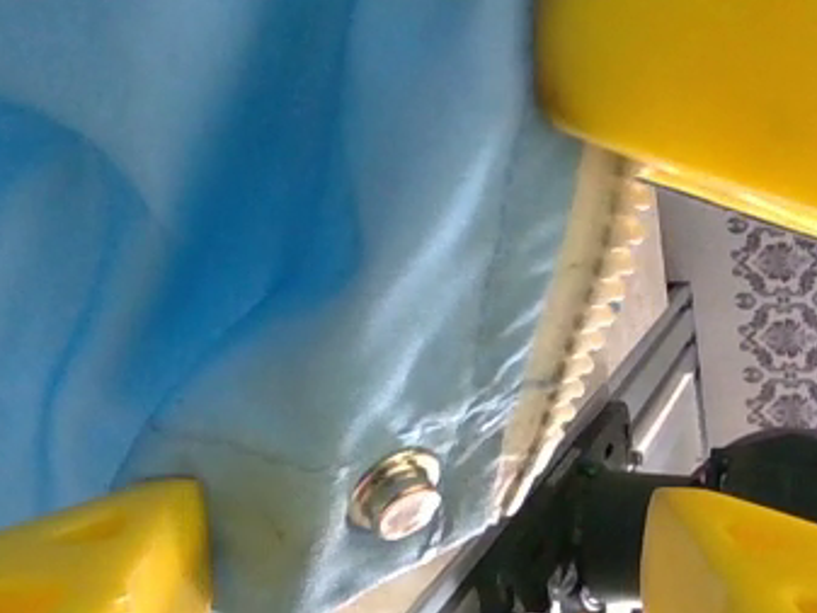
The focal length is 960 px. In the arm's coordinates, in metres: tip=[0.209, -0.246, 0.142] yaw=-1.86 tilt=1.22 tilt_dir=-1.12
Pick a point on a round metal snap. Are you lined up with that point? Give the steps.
Round metal snap: at (391, 495)
Where the gripper would land, going straight down: (400, 530)
Gap right in the image: about -0.005 m
Gap up in the image: about 0.004 m
Image right, in the arm's axes = (cos(yaw), sin(yaw)) = (cos(-1.86), sin(-1.86)) = (-0.285, -0.958)
Image up, in the arm's axes = (-sin(yaw), cos(yaw)) = (0.958, -0.285)
Move = gap right * image right + gap up * image up = -0.005 * (-0.285, -0.958) + 0.004 * (0.958, -0.285) = (0.005, 0.004) m
Goal = tip + move = (0.209, -0.246) + (0.005, 0.004) = (0.214, -0.242) m
Length of the move = sqrt(0.005^2 + 0.004^2) = 0.006 m
Lined up (within 0.02 m)? 0.006 < 0.02, so yes
